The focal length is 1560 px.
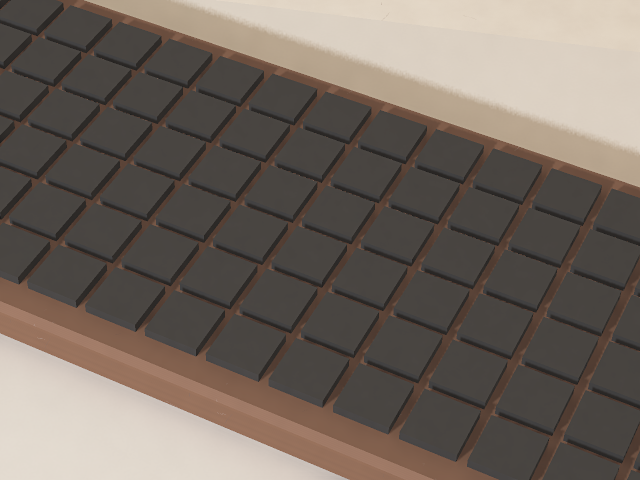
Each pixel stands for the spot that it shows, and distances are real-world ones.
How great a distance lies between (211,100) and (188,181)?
0.035 metres

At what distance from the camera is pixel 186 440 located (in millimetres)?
419

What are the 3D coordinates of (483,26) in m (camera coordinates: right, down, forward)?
(0.215, -0.280, 2.051)

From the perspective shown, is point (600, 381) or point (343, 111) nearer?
point (600, 381)

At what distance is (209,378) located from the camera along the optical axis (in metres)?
0.416

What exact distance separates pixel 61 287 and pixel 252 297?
0.053 meters

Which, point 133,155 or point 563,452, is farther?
point 133,155

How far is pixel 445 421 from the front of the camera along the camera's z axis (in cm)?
40.4

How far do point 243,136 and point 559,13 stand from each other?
1653 mm

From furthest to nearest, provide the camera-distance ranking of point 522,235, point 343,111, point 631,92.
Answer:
point 631,92
point 343,111
point 522,235

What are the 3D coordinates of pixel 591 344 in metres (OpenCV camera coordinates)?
(0.073, 0.028, 0.423)

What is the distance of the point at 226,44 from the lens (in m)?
0.536

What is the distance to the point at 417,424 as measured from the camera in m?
0.403

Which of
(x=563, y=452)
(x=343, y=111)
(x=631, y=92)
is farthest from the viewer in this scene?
(x=631, y=92)

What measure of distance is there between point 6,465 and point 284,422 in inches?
2.94

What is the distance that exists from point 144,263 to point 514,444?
11.7 centimetres

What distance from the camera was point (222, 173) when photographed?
0.467 metres

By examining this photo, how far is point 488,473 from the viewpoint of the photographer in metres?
0.396

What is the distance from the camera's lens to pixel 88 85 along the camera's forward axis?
0.494 m

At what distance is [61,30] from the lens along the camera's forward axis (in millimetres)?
512

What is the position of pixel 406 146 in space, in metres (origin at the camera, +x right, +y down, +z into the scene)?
(0.026, -0.029, 0.476)

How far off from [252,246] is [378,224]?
0.037 meters
